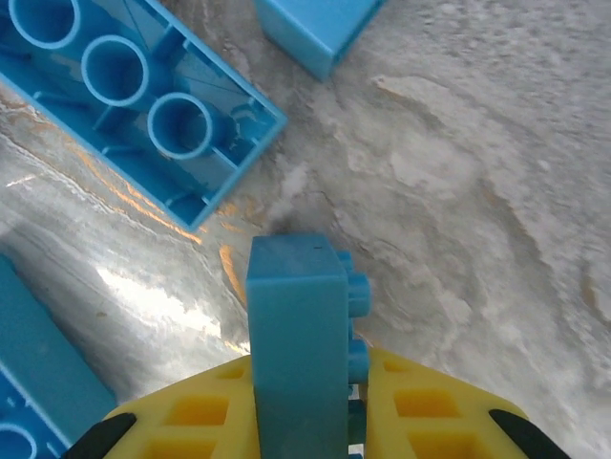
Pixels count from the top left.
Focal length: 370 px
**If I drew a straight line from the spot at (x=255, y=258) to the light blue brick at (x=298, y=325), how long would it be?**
Approx. 1.8 centimetres

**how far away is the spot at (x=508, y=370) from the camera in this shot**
Approx. 11.5 centimetres

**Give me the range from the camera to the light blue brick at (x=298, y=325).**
Approx. 6.9 centimetres

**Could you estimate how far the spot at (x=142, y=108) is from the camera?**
Approx. 8.2 centimetres

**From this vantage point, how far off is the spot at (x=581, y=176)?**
Approx. 10.2 centimetres

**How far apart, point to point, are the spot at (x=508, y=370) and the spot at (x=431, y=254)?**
Approx. 4.6 centimetres

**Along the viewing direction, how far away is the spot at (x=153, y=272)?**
Approx. 10.6 centimetres

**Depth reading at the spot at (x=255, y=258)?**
Approx. 7.9 centimetres

